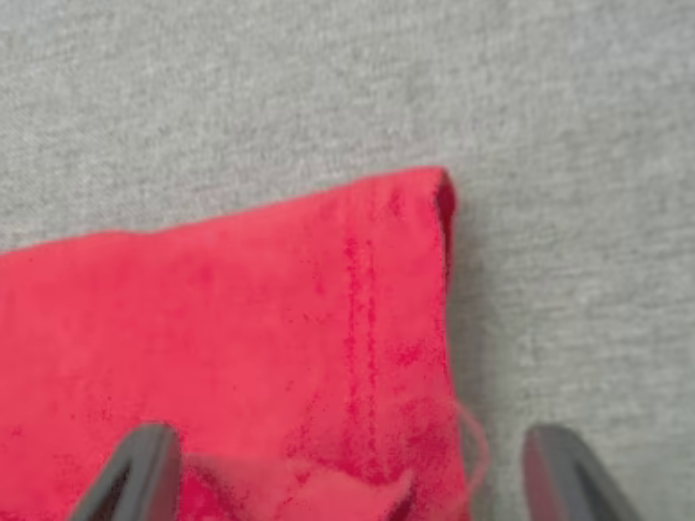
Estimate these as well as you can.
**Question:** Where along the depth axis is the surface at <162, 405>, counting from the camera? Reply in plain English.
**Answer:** The distance between the lens and the surface at <162, 405> is 138 millimeters.

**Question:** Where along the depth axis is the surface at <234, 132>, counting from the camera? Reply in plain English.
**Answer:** The distance between the lens and the surface at <234, 132> is 176 millimeters.

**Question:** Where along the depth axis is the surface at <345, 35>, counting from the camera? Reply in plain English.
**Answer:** The distance between the lens and the surface at <345, 35> is 178 millimeters.

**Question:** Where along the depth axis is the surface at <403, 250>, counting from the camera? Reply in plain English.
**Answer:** The distance between the lens and the surface at <403, 250> is 132 millimeters.

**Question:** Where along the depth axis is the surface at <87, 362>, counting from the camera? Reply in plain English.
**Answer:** The distance between the lens and the surface at <87, 362> is 146 millimeters.

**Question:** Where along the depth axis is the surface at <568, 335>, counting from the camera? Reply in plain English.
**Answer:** The distance between the lens and the surface at <568, 335> is 136 millimeters.

